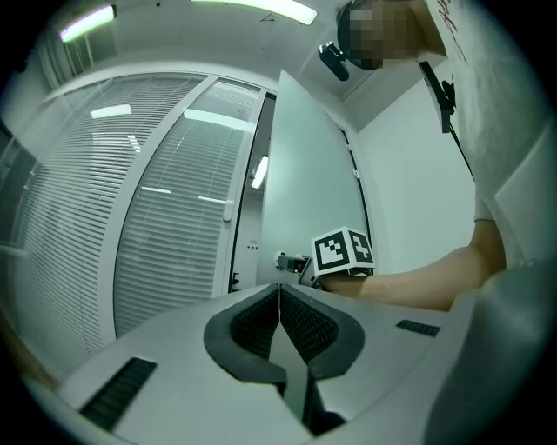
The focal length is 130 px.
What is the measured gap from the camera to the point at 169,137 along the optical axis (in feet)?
1.542

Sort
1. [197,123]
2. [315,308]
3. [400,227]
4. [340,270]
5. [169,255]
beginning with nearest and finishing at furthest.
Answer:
[315,308] < [340,270] < [169,255] < [197,123] < [400,227]

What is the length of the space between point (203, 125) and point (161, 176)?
1.217ft

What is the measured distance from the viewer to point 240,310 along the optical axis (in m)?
0.068

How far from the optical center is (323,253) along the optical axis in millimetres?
194

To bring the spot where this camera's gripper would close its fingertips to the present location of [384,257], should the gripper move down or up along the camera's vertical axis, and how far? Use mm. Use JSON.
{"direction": "down", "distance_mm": 214}

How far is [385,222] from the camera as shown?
869mm

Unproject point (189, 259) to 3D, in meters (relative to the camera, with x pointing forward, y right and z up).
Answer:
(0.398, -0.313, -0.134)

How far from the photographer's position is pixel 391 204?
85.5 centimetres

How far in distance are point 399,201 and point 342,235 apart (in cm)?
105.0

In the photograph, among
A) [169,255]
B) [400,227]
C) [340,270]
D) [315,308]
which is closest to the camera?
[315,308]

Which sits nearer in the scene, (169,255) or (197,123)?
(169,255)

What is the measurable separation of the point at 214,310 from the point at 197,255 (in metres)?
0.432

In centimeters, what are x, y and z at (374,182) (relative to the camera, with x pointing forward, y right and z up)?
(102.4, 87.9, 36.1)

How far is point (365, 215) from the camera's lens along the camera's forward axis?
0.857m

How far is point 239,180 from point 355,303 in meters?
0.575

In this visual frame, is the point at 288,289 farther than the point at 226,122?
No

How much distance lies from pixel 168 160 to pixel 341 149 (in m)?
1.212

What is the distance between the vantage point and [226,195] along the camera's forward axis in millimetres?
513

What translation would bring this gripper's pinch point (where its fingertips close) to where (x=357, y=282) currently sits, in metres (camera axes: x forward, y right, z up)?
(0.048, 0.101, -0.033)

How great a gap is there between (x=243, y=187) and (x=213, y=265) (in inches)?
13.19

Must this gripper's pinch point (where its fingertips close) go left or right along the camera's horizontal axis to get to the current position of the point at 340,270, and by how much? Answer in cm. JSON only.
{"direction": "right", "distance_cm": 8.0}

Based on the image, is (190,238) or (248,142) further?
(248,142)

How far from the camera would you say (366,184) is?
0.964 metres

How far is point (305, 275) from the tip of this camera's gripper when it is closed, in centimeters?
11.3

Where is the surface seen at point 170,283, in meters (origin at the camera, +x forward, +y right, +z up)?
(0.348, -0.371, -0.214)

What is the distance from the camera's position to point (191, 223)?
435 mm
